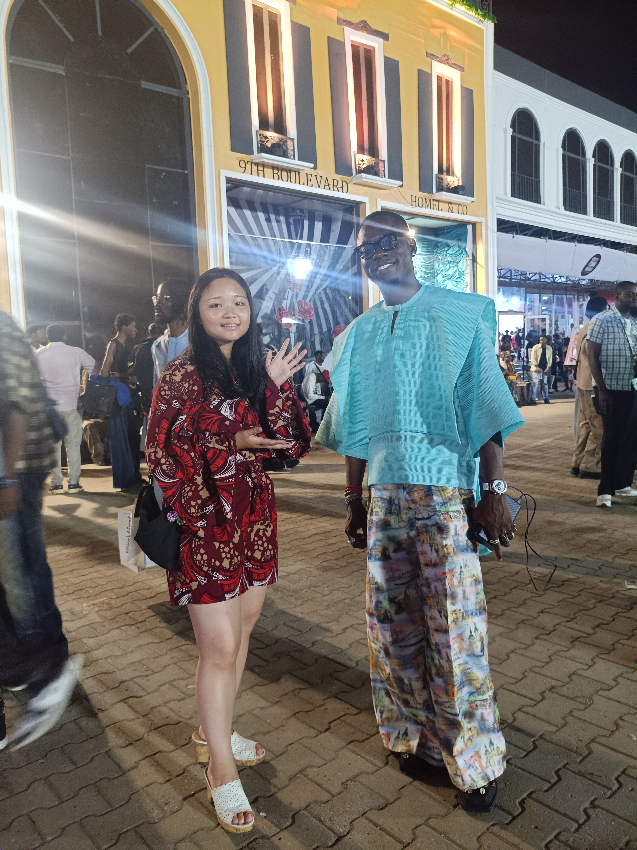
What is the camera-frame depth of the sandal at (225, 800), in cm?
191.9
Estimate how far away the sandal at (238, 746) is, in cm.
217.2
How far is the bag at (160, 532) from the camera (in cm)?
201.0
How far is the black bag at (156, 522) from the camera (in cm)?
201.0
